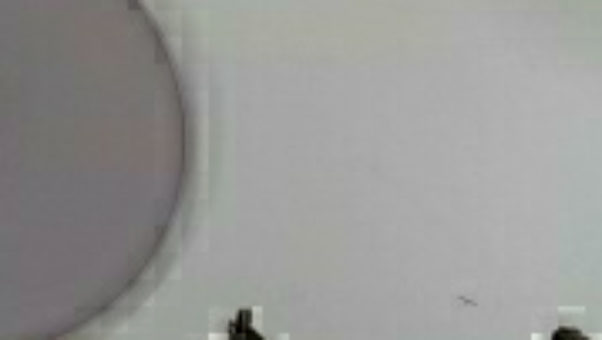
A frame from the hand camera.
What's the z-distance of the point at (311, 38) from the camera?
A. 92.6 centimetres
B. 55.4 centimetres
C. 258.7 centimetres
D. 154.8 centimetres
B.
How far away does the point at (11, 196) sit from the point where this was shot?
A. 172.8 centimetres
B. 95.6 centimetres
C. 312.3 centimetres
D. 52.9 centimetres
D.
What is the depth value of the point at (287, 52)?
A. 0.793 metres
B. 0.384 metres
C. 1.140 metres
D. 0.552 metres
D.
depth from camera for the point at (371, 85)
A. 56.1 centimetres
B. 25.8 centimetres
A.
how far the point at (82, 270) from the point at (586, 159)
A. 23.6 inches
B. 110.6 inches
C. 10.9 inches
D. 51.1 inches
C.
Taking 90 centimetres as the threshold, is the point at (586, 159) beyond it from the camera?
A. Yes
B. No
B.
